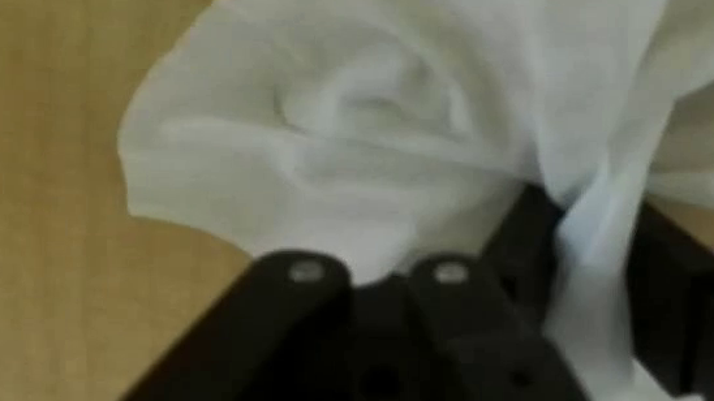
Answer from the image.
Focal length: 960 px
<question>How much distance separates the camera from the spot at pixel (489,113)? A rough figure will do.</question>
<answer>around 15 cm</answer>
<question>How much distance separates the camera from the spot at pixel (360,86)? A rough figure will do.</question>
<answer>around 15 cm</answer>
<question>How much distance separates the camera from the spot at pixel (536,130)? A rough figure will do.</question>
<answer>around 15 cm</answer>
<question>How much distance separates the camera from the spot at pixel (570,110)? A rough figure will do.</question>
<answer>around 14 cm</answer>
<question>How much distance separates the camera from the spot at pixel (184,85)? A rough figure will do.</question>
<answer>around 16 cm</answer>
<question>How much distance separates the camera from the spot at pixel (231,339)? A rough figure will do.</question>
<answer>around 11 cm</answer>
